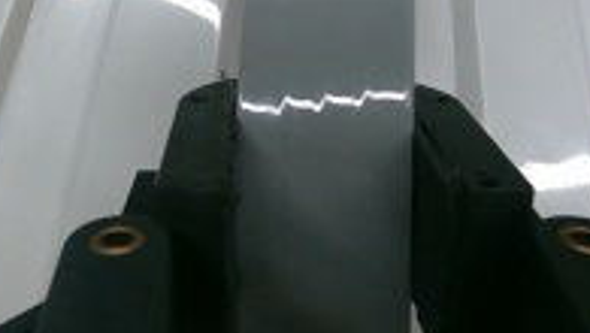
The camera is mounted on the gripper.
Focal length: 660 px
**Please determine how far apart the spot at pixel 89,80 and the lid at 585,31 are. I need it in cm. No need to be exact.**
~11 cm

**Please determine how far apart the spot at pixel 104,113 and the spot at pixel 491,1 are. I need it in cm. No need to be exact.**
~9 cm

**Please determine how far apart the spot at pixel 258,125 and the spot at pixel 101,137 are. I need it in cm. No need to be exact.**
~4 cm

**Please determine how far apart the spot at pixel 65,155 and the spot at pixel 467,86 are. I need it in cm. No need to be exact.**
~8 cm

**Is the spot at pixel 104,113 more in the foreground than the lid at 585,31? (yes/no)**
yes

